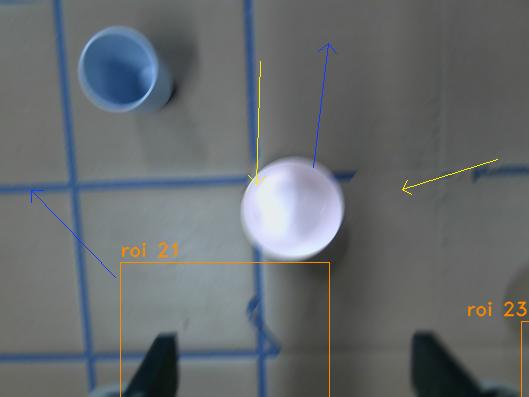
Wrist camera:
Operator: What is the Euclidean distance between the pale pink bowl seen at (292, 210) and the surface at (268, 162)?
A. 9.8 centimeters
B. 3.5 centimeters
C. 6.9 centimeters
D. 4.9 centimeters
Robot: C
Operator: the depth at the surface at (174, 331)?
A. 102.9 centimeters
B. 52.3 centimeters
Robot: B
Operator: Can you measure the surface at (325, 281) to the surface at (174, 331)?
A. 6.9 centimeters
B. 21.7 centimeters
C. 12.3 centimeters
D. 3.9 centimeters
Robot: B
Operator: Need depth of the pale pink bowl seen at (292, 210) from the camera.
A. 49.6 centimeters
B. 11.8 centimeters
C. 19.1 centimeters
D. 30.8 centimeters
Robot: A
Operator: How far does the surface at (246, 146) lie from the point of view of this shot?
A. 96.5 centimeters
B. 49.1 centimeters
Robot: B
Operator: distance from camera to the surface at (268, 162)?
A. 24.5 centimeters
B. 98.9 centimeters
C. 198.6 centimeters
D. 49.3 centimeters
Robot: D
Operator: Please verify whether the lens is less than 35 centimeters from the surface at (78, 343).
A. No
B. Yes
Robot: A
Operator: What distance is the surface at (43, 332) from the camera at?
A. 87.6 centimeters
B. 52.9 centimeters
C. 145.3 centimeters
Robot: B
